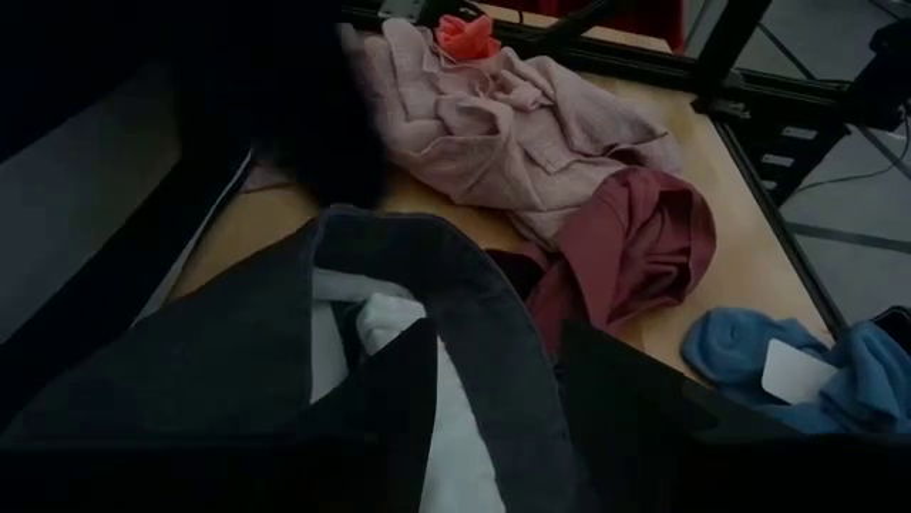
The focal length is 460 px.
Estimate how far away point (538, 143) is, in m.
0.40
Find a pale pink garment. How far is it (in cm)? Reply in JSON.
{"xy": [510, 134], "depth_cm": 36.7}
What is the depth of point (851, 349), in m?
0.28
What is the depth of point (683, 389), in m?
0.07
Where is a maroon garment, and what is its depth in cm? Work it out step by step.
Pixel: (628, 264)
Edges: (591, 199), (642, 310)
Size in pixels = √((642 - 591)² + (310 - 199)²) = 122 px
Physical size ≈ 8.5 cm
Depth = focal length × physical size / size in pixels = 460 × 8.5 / 122 = 32.0 cm
